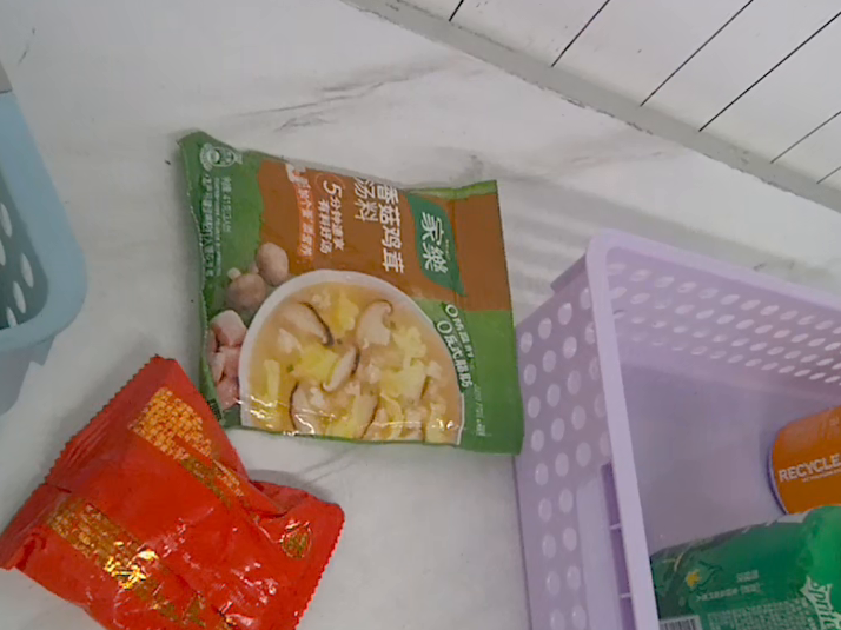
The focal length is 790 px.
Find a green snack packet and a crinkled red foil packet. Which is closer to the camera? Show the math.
Green snack packet: at (352, 277), depth ≈ 33.9 cm
Crinkled red foil packet: at (187, 551), depth ≈ 26.4 cm
Comparison: 26.4 < 33.9
Closer: crinkled red foil packet
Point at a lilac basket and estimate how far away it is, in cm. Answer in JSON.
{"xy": [682, 356], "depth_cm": 42.7}
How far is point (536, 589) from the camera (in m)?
0.344
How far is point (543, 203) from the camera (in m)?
0.437
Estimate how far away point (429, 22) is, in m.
0.452
